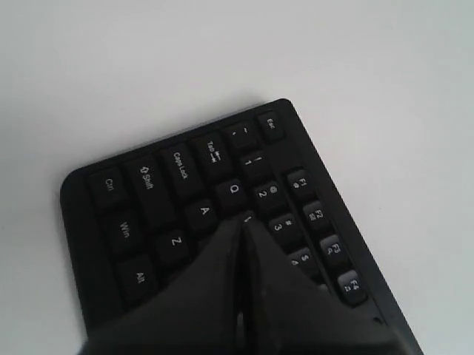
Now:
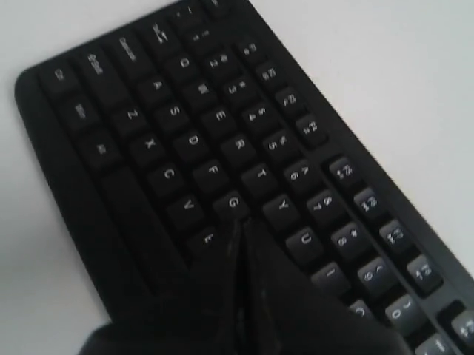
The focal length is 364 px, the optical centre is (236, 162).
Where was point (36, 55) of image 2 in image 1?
[84, 148]
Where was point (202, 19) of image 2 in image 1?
[256, 141]
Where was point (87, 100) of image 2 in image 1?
[133, 217]
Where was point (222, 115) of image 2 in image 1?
hidden
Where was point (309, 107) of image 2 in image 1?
[353, 254]
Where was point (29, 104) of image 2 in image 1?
[74, 211]
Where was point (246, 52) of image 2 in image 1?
[297, 184]
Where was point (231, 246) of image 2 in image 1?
on the gripper
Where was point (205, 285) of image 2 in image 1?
on the gripper
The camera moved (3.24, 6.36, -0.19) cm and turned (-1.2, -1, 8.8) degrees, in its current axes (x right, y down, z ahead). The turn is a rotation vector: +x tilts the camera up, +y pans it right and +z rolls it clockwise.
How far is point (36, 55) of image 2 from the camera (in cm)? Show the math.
In image 1: (84, 148)
Lens distortion: small
Without the rotation = (84, 148) rotated by (1.2, 1, -8.8) degrees = (90, 163)
Disparity in y = 163 - 55 = 108 px
Pixels from centre = 163 - 162 = 1 px
Depth = (focal length * move down - pixels from centre * move ahead) / disparity = (364 * 6.36 - 1 * (-0.19)) / 108 = (2315.04 - (-0.19)) / 108 = 2315.23 / 108 = 21.4 cm
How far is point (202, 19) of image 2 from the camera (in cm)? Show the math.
In image 1: (256, 141)
Lens distortion: small
Without the rotation = (256, 141) rotated by (1.2, 1, -8.8) degrees = (258, 130)
Disparity in y = 130 - 19 = 111 px
Pixels from centre = 130 - 162 = -32 px
Depth = (focal length * move down - pixels from centre * move ahead) / disparity = (364 * 6.36 - (-32) * (-0.19)) / 111 = (2315.04 - 6.08) / 111 = 2308.96 / 111 = 20.8 cm
